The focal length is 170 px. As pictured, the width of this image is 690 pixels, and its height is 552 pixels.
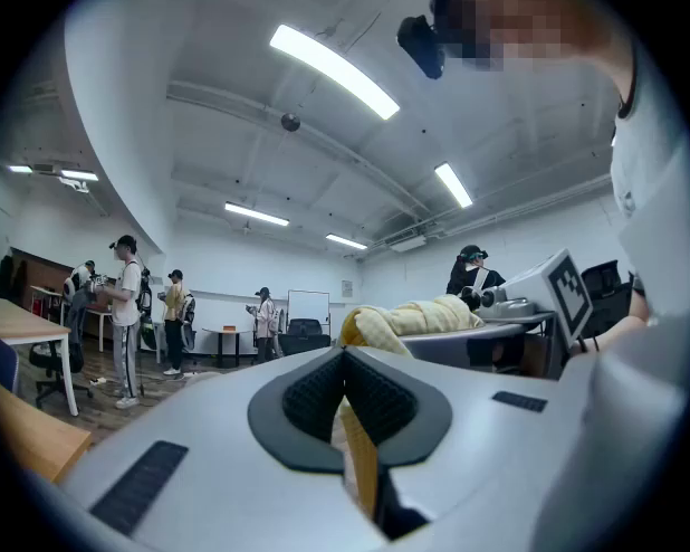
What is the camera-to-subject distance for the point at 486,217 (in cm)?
259.9

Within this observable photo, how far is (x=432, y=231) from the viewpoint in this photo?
333.3 centimetres

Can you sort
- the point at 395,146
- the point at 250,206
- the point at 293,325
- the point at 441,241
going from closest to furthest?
the point at 293,325, the point at 395,146, the point at 250,206, the point at 441,241

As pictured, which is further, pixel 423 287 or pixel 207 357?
pixel 423 287

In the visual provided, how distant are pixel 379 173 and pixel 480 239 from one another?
2.621 m

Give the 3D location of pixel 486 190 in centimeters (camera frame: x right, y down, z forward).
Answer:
(292.1, -172.8, 263.1)

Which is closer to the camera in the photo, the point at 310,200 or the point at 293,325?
the point at 293,325

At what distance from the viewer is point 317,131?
165.9 centimetres

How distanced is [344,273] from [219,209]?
3.726m

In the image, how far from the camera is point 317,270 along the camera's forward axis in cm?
463.9

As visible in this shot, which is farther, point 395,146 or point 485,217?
point 485,217

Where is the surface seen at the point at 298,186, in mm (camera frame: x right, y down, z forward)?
(-827, -1604, 2718)

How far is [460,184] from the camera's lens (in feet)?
6.088

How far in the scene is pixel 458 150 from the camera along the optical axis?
6.341ft

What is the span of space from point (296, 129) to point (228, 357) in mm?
4110

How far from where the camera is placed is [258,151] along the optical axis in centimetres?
192.8

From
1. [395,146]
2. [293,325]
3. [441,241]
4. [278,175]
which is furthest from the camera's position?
[441,241]

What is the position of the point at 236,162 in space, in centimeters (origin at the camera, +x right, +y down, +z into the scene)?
(-169.7, -175.3, 202.6)

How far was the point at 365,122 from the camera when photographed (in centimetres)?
168.9

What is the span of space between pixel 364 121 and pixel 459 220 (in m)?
2.854

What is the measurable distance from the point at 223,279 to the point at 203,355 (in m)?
1.670

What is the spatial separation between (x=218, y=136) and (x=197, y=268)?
255.5cm

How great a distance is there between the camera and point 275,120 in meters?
1.508
